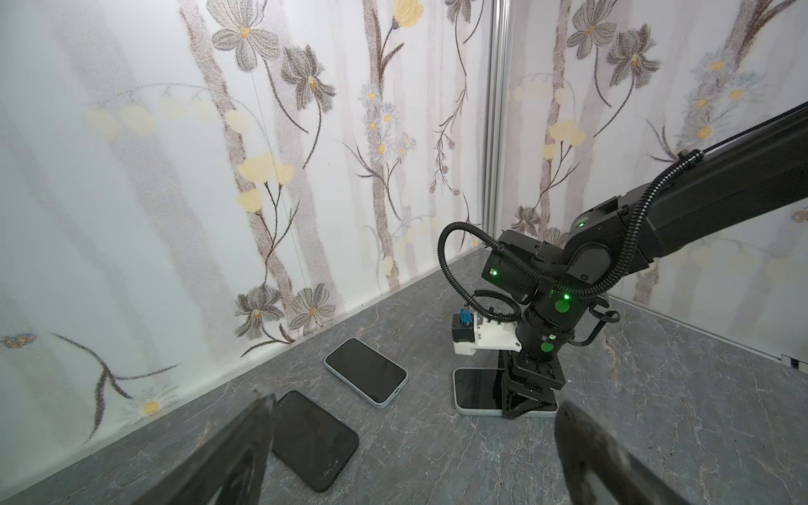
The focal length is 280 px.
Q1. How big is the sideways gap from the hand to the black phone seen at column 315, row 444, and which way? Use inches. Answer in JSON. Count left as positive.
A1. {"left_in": 5.1}

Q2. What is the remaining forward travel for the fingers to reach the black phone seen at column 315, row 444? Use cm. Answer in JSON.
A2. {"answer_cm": 17.0}

